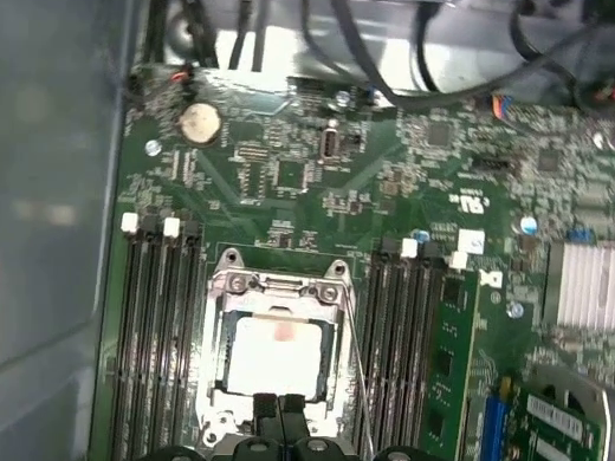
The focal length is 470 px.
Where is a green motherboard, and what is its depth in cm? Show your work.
Position in the image: (409, 227)
Edges: (108, 268), (543, 309)
Apparent size = √((543 − 108)² + (309 − 268)²) = 437 px
Real size ≈ 22.5 cm
Depth = focal length × real size ÷ apparent size = 470 × 22.5 ÷ 437 = 24.2 cm
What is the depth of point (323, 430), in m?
0.239
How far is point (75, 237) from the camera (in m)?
0.201
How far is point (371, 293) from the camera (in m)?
0.239
